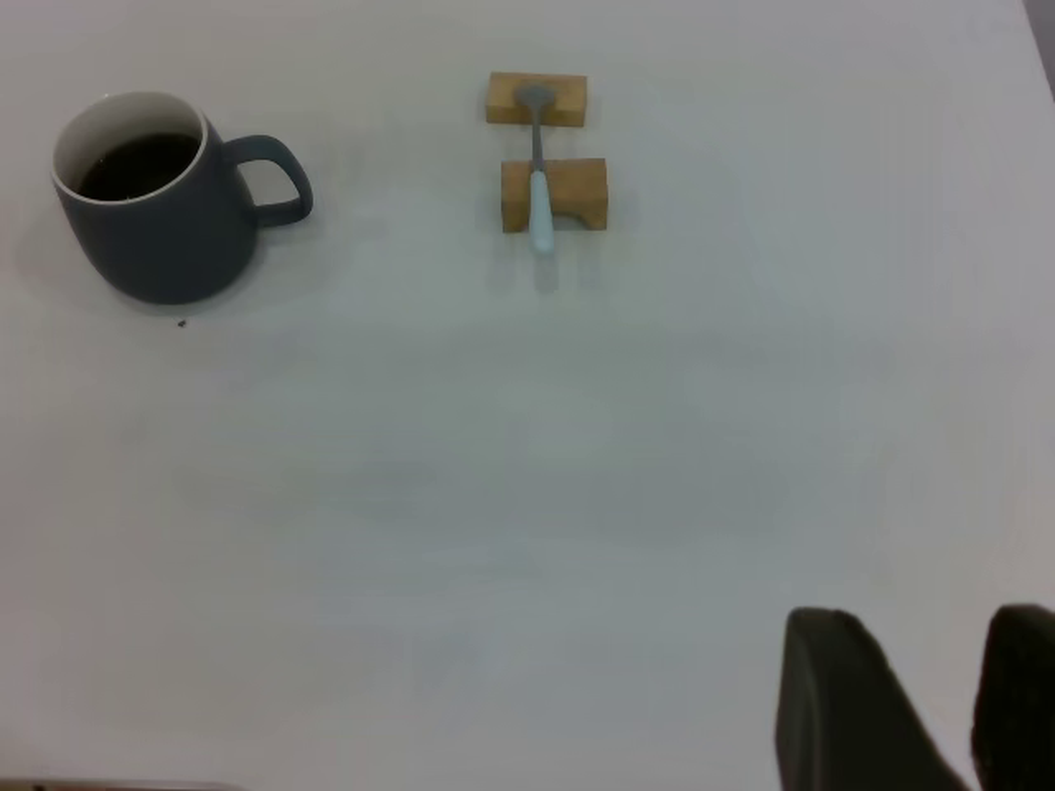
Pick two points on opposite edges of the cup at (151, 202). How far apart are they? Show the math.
Physical span ≈ 9.7 cm
Edges: (89, 259), (221, 139)
Span in the image = √((221 - 89)² + (259 - 139)²) = 178 px
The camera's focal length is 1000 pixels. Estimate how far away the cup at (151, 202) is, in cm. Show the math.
Distance from the camera = focal length · physical span / span in the image = 1000 · 9.7 / 178 = 54.5 cm
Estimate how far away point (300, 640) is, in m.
0.49
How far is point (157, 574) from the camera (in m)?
0.50
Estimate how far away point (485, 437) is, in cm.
54.0
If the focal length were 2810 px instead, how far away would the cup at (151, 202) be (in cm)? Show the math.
Distance from the camera = focal length · physical span / span in the image = 2810 · 9.7 / 178 = 153.1 cm
